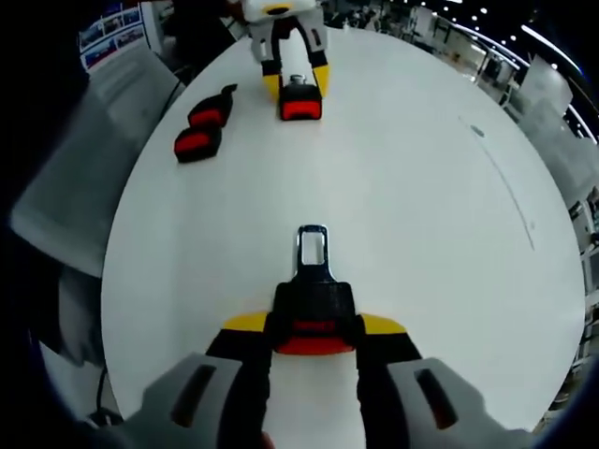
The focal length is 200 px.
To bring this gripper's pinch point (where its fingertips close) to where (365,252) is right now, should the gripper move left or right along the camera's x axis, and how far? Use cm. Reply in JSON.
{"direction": "right", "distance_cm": 4.3}

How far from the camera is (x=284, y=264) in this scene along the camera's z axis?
0.14 meters

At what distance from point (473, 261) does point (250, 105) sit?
1.116 ft

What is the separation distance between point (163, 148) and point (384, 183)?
0.28m

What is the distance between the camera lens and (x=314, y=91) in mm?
199

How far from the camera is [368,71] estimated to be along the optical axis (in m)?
0.32

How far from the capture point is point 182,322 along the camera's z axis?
122 mm

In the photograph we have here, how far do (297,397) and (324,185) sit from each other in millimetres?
174

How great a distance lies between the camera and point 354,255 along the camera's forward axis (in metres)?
0.15

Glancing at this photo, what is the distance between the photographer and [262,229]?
156 mm

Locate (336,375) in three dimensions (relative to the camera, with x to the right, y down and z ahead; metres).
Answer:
(0.021, 0.102, 0.109)

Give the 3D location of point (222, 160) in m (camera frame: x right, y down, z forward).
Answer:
(-0.089, -0.074, 0.190)

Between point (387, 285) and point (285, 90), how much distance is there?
24.2cm

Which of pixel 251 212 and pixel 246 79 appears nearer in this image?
pixel 251 212

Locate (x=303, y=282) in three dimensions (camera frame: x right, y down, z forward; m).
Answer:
(-0.001, 0.035, 0.128)

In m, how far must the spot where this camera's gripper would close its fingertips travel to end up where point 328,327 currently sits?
0.03

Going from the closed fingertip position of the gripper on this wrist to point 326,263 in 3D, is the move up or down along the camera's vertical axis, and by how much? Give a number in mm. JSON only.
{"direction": "up", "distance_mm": 37}

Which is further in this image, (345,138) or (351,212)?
(345,138)

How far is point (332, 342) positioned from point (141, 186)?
0.852 ft

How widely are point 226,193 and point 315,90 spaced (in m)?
0.17

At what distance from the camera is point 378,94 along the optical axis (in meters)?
0.27

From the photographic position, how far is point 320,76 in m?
0.19

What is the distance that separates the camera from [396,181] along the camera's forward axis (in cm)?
18.0

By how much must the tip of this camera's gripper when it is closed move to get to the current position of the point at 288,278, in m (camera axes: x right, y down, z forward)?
(-0.016, -0.027, 0.014)

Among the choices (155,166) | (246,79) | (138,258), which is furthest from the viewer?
(246,79)

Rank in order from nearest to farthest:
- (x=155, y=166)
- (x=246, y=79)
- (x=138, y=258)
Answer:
(x=138, y=258) → (x=155, y=166) → (x=246, y=79)

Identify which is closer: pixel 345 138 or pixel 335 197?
pixel 335 197
